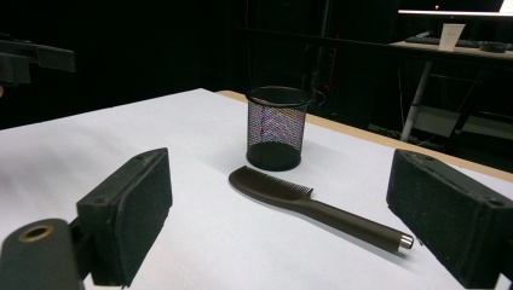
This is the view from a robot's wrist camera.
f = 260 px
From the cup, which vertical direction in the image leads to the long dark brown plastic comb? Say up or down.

down

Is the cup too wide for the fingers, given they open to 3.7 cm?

yes

